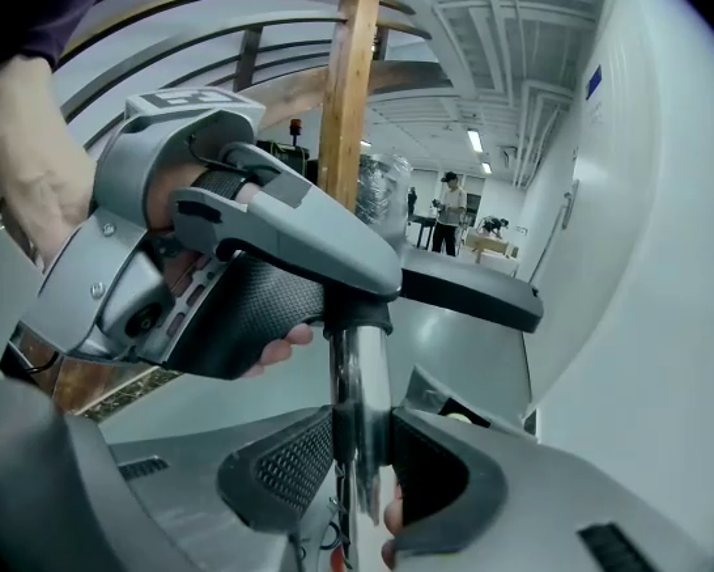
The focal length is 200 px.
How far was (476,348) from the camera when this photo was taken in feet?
3.546

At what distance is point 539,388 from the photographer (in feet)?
2.035

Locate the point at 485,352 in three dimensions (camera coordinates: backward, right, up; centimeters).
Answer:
(-104.1, 80.8, -40.4)

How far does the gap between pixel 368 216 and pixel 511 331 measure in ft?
4.853

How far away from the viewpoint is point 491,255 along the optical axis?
3.233 meters

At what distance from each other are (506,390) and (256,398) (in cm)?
119.7

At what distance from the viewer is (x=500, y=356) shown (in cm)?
99.7

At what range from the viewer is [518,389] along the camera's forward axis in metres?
0.743

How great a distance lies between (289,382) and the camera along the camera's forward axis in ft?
2.649

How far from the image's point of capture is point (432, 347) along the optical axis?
110.9 cm

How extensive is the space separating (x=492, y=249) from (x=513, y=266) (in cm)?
125.0

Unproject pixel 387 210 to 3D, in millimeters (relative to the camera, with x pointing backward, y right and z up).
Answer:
(-1596, 253, 640)

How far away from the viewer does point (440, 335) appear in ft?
3.995

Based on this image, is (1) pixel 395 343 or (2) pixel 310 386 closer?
(2) pixel 310 386

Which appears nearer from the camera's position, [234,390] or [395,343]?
[234,390]

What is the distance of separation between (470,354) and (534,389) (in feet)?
1.377

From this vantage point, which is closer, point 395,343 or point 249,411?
point 249,411
